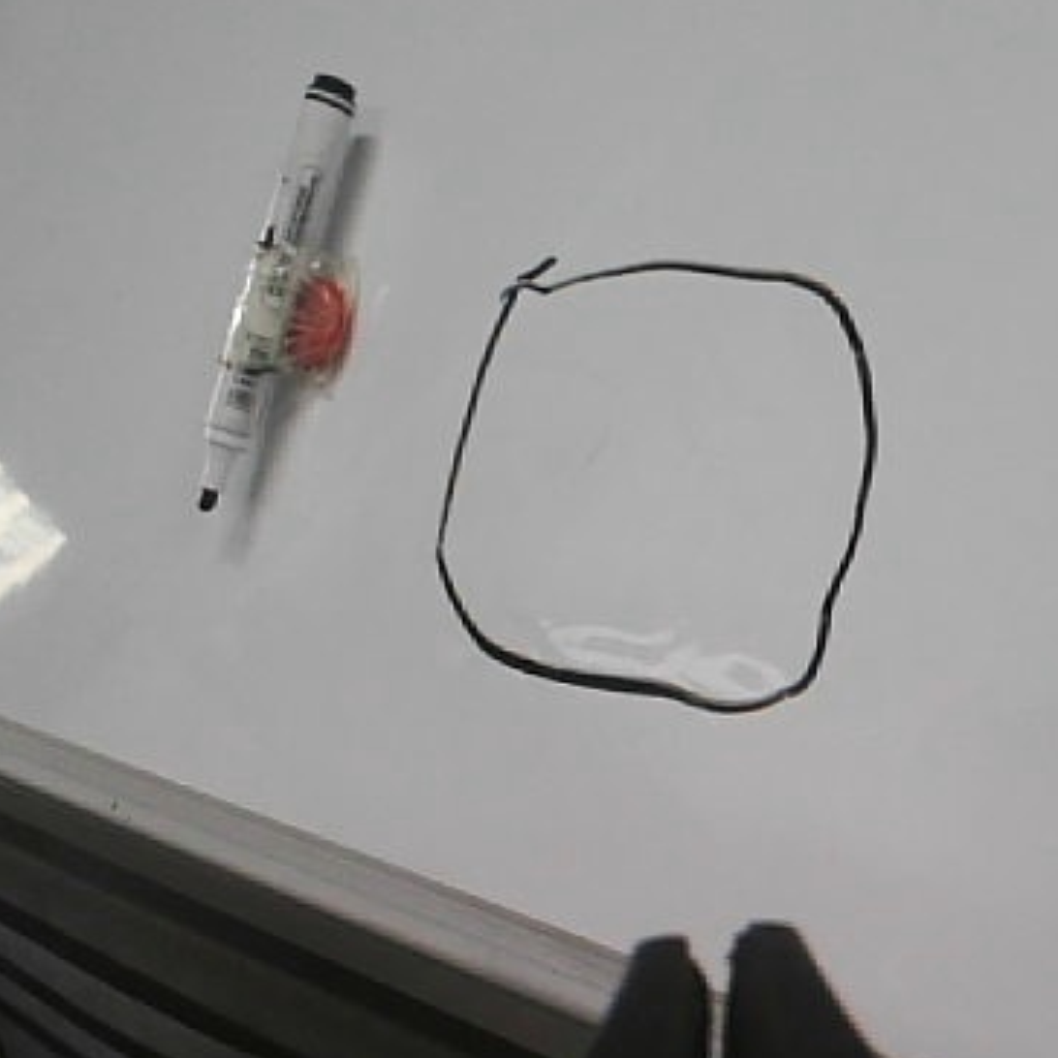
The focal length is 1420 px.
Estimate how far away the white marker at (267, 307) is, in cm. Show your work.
Physical size ~ 14.0 cm
Edges: (203, 510), (341, 78)
Size in pixels = sqrt((341 - 203)**2 + (510 - 78)**2) = 454 px
Distance = focal length * physical size / size in pixels = 1420 * 14.0 / 454 = 43.8 cm
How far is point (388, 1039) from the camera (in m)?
0.523
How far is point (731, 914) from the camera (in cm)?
35.8
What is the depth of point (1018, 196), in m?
0.339
